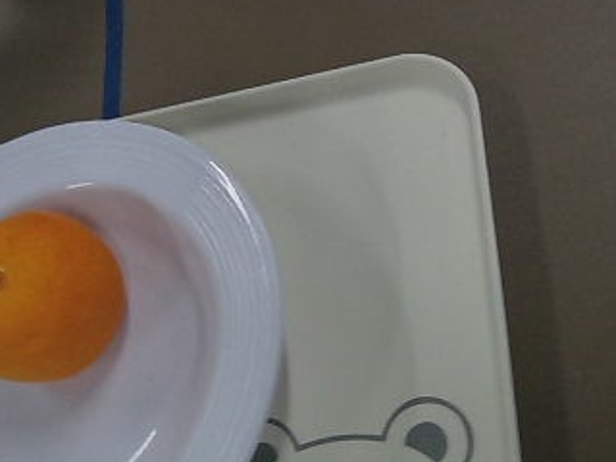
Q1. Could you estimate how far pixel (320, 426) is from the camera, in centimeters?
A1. 35.1 cm

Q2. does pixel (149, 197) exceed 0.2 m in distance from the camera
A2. yes

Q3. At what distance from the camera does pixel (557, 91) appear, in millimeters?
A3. 367 mm

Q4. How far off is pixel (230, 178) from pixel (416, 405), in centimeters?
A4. 11.6 cm

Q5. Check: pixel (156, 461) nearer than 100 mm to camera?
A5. no

